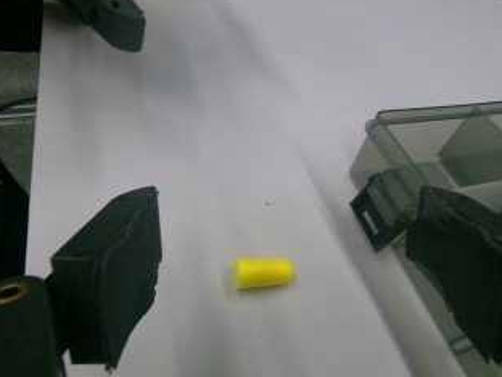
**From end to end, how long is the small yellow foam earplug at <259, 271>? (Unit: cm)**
About 2.4 centimeters

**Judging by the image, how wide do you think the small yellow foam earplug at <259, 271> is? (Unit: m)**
About 0.011 meters

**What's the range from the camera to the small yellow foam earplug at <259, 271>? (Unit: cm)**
About 14.0 centimeters

